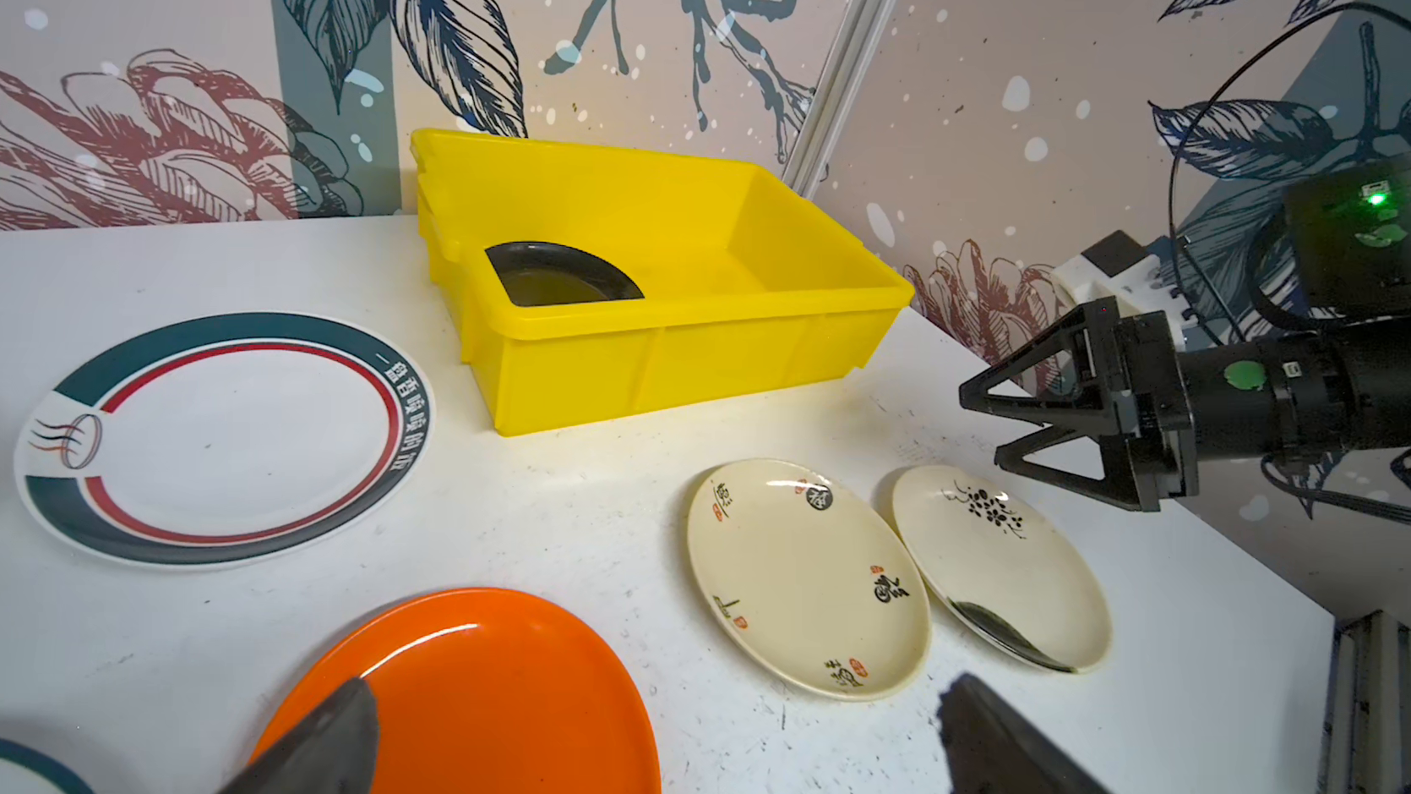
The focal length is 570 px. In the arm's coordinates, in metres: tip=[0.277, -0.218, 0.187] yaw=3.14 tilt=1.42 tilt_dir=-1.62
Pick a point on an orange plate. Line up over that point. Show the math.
Orange plate: pixel (516, 778)
Going straight down, the gripper lands: below the picture
Offset right in the picture ≈ -0.010 m
Offset up in the picture ≈ 0.055 m
Picture right, in the arm's axes = (cos(yaw), sin(yaw)) = (cos(3.14), sin(3.14)) = (-1.000, 0.002)
Picture up, in the arm's axes = (-sin(yaw), cos(yaw)) = (-0.002, -1.000)
Move = offset right × picture right + offset up × picture up = -0.010 × (-1.000, 0.002) + 0.055 × (-0.002, -1.000) = (0.010, -0.055) m
Target = tip + move = (0.277, -0.218) + (0.010, -0.055) = (0.287, -0.273) m
Length of the move = √(0.010² + (-0.055)²) = 0.056 m
Lined up already (within 0.02 m)? 0.056 ≥ 0.02, so no
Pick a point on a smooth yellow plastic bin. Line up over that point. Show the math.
Smooth yellow plastic bin: pixel (770, 306)
Going straight down, the gripper lands: below the picture
Offset right in the picture ≈ 0.109 m
Offset up in the picture ≈ 0.304 m
Picture right, in the arm's axes = (cos(yaw), sin(yaw)) = (cos(3.14), sin(3.14)) = (-1.000, 0.002)
Picture up, in the arm's axes = (-sin(yaw), cos(yaw)) = (-0.002, -1.000)
Move = offset right × picture right + offset up × picture up = 0.109 × (-1.000, 0.002) + 0.304 × (-0.002, -1.000) = (-0.110, -0.304) m
Target = tip + move = (0.277, -0.218) + (-0.110, -0.304) = (0.167, -0.522) m
Length of the move = √((-0.110)² + (-0.304)²) = 0.323 m
Lined up already (within 0.02 m)? 0.323 ≥ 0.02, so no
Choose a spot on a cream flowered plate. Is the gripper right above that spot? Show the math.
Cream flowered plate: pixel (803, 566)
Going straight down, the gripper lands: below the picture
Offset right in the picture ≈ 0.147 m
Offset up in the picture ≈ 0.180 m
Picture right, in the arm's axes = (cos(yaw), sin(yaw)) = (cos(3.14), sin(3.14)) = (-1.000, 0.002)
Picture up, in the arm's axes = (-sin(yaw), cos(yaw)) = (-0.002, -1.000)
Move = offset right × picture right + offset up × picture up = 0.147 × (-1.000, 0.002) + 0.180 × (-0.002, -1.000) = (-0.147, -0.180) m
Target = tip + move = (0.277, -0.218) + (-0.147, -0.180) = (0.130, -0.398) m
Length of the move = √((-0.147)² + (-0.180)²) = 0.232 m
Lined up (within 0.02 m)? 0.232 ≥ 0.02, so no
